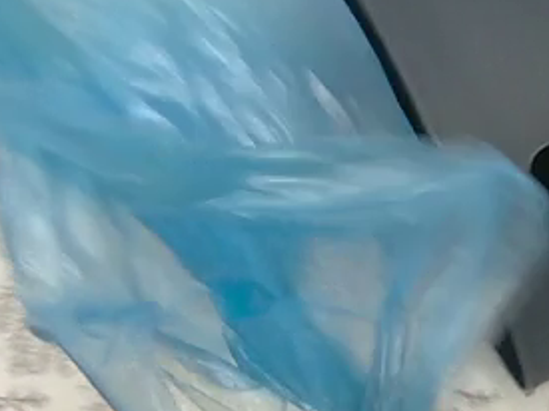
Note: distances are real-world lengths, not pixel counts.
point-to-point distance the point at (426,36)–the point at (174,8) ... 10.1cm
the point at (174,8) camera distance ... 17.5cm
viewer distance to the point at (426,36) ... 24.9cm
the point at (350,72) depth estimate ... 17.8cm
